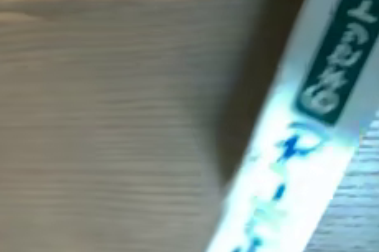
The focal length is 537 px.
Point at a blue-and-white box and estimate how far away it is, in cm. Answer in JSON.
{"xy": [333, 130], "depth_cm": 10.6}
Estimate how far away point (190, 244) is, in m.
0.226
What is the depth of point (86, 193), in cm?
23.1
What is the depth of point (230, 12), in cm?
18.6
